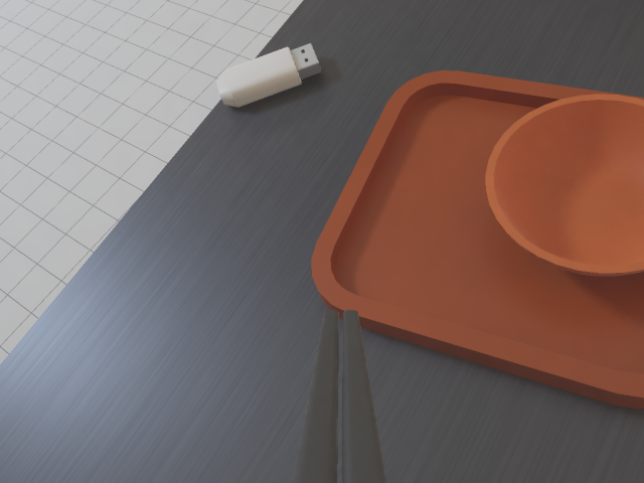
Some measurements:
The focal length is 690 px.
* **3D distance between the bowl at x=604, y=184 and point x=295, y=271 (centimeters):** 12.8
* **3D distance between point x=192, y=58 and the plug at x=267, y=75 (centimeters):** 6.2
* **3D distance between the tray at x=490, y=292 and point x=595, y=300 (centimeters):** 3.7
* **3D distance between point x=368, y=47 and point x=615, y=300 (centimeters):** 18.0
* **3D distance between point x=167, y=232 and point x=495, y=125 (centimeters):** 15.4
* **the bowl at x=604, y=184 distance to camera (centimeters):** 26.6
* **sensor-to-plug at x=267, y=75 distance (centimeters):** 33.8
